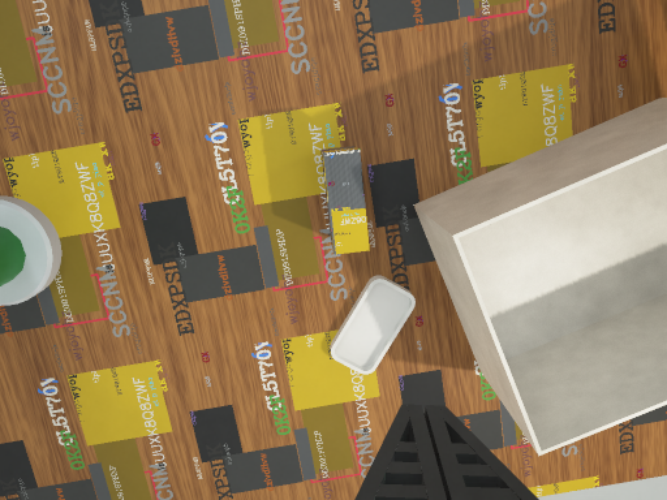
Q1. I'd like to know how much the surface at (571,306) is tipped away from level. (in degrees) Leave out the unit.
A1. 0

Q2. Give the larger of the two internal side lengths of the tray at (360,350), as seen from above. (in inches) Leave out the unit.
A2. 3.1

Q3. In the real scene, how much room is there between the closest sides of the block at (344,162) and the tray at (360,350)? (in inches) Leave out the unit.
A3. 1.5

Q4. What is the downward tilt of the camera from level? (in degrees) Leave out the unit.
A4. 77

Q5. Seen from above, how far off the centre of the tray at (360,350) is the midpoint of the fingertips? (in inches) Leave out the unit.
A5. 4.2

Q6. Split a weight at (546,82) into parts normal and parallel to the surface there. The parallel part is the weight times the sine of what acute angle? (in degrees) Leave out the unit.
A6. 0

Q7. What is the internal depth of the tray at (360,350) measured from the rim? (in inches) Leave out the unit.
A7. 0.3

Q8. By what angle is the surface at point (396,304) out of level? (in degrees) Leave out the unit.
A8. 0

